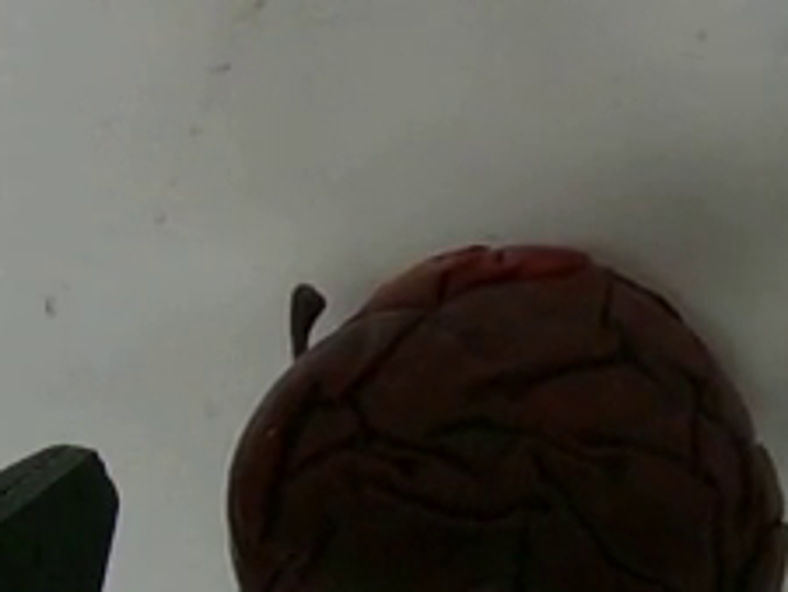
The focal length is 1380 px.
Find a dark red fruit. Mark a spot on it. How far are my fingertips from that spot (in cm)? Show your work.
Where the fingertips would meet: pixel (499, 471), depth ~ 14.9 cm
Dark red fruit: pixel (506, 499), depth ~ 15.5 cm
Ahead = object depth - fingertip depth = 15.5 - 14.9 = 0.6 cm
Right of the fingertips ~ 0.1 cm
Down from the fingertips ~ 0.4 cm
Straight-line distance = sqrt(ahead**2 + right**2 + down**2) = sqrt(0.6**2 + 0.1**2 + 0.4**2) = 0.7 cm
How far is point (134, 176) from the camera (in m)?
0.22
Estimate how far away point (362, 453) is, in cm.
16.0
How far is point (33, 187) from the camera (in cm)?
23.0
